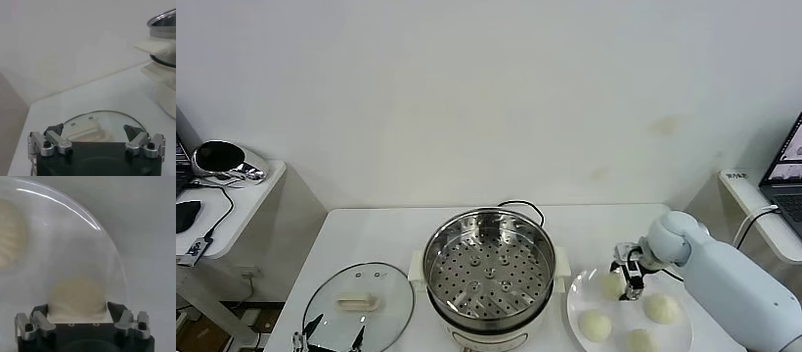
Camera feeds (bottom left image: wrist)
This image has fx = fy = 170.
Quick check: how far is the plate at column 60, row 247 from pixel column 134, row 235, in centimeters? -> 11.9 centimeters
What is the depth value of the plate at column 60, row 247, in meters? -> 0.228 meters
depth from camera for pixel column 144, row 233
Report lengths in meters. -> 0.281 meters
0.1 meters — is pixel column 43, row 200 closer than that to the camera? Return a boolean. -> false
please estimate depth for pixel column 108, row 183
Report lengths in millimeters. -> 263 millimeters
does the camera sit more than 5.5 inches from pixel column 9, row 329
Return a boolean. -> true
